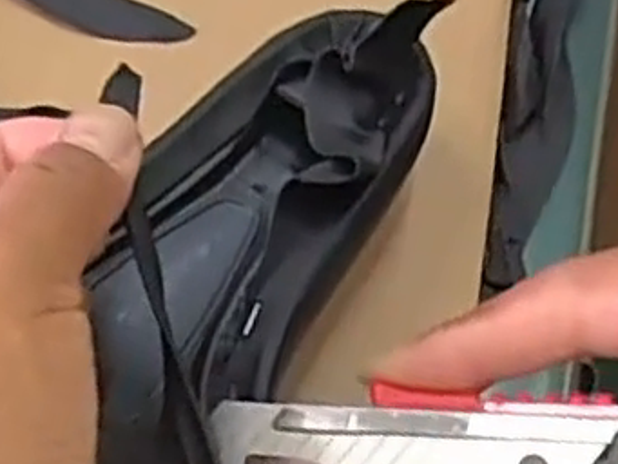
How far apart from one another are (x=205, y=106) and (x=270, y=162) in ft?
0.07

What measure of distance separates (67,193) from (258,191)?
9.7 cm

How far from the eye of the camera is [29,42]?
337mm

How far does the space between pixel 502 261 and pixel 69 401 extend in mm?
187

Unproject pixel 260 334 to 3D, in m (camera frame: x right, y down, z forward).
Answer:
(-0.011, 0.023, 0.256)

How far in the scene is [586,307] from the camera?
0.659ft

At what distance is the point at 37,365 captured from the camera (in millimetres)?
162

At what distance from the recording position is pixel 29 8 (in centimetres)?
34.4

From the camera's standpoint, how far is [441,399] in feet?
0.70

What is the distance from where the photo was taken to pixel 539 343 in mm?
205

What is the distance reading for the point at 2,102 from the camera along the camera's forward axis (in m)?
0.32

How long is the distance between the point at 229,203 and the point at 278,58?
0.04 m

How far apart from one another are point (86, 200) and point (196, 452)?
0.188 feet

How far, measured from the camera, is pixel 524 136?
0.35 metres

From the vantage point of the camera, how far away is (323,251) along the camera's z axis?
0.27 m

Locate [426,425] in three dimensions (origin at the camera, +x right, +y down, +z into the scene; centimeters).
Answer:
(2.2, 3.6, 21.2)

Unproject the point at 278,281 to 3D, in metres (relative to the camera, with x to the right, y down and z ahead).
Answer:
(-0.007, 0.012, 0.263)
